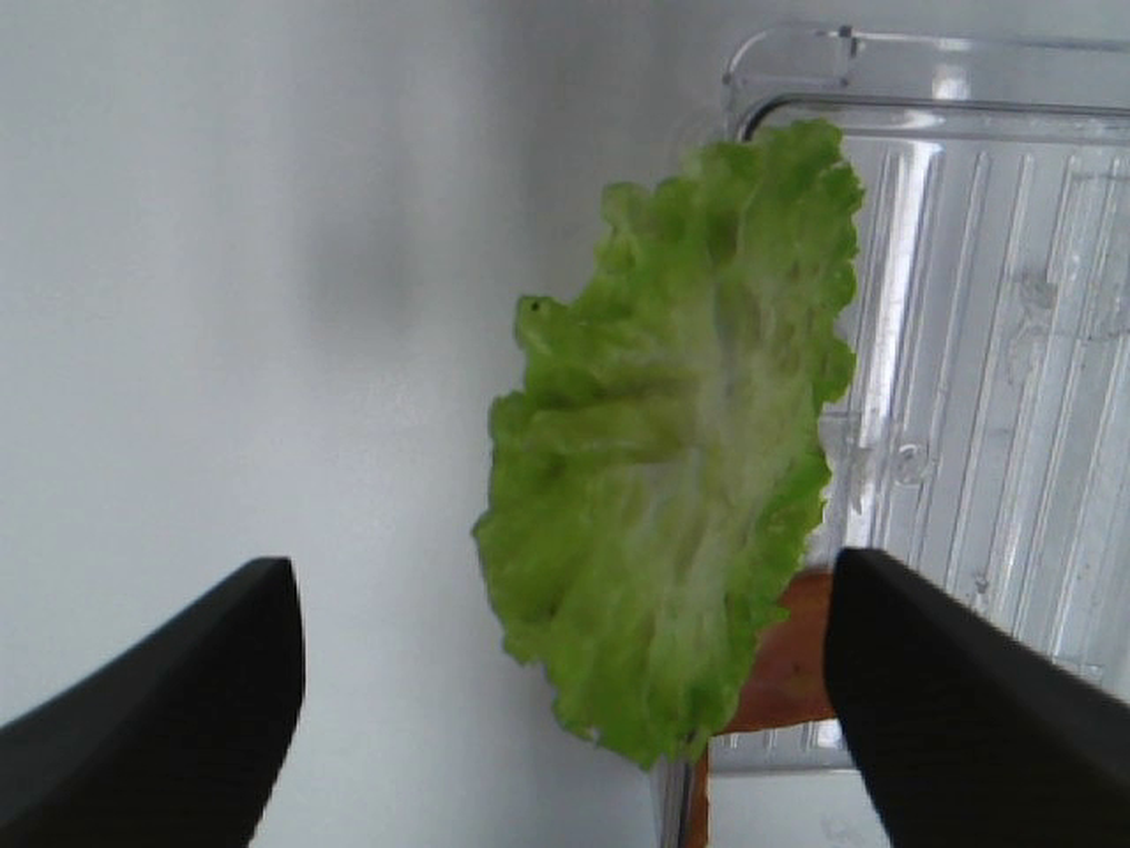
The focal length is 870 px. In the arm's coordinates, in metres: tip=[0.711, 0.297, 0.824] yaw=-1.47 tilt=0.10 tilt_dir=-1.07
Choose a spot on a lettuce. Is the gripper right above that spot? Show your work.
Lettuce: pixel (682, 444)
Going straight down, the gripper lands at: (551, 563)
Error right in the image ≈ 0.023 m
Error up in the image ≈ 0.013 m
Image right, in the arm's axes = (cos(yaw), sin(yaw)) = (cos(-1.47), sin(-1.47)) = (0.101, -0.995)
Image up, in the arm's axes = (-sin(yaw), cos(yaw)) = (0.995, 0.101)
Move = error right × image right + error up × image up = 0.023 × (0.101, -0.995) + 0.013 × (0.995, 0.101) = (0.015, -0.022) m
New position = tip + move = (0.711, 0.297) + (0.015, -0.022) = (0.726, 0.275) m
Length of the move = √(0.015² + (-0.022)²) = 0.027 m
Lined up (within 0.02 m)? 0.027 ≥ 0.02, so no
